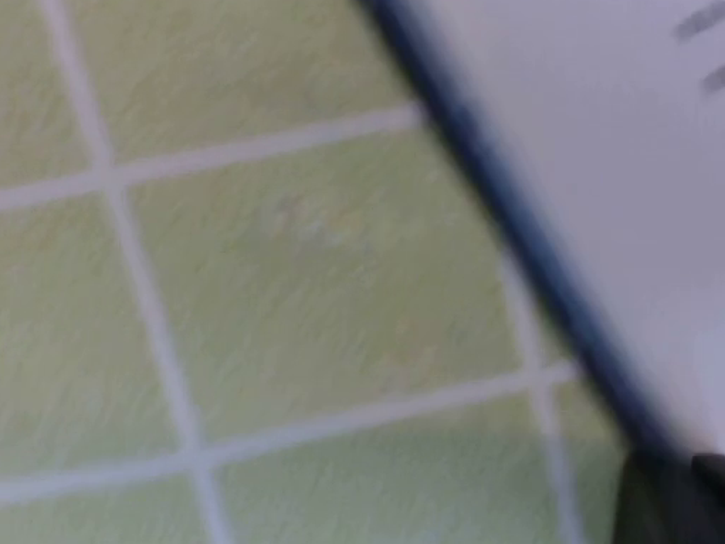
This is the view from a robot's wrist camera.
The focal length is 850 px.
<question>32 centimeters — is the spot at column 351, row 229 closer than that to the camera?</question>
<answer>Yes.</answer>
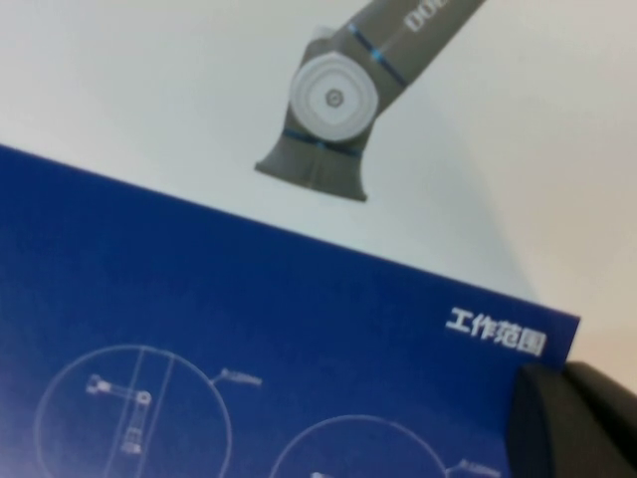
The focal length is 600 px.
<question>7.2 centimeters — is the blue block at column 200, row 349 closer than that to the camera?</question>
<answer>No.</answer>
